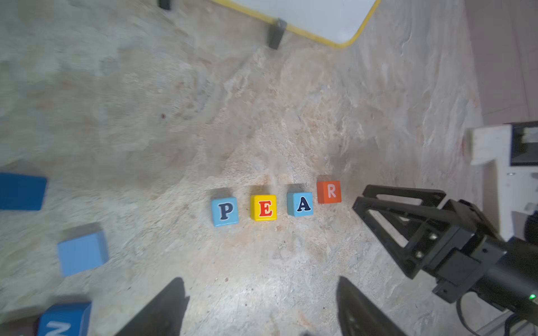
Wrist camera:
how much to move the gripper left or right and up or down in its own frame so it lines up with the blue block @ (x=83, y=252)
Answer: 0.160 metres to the left, then 0.046 metres down
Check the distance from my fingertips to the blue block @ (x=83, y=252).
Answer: 0.177 metres
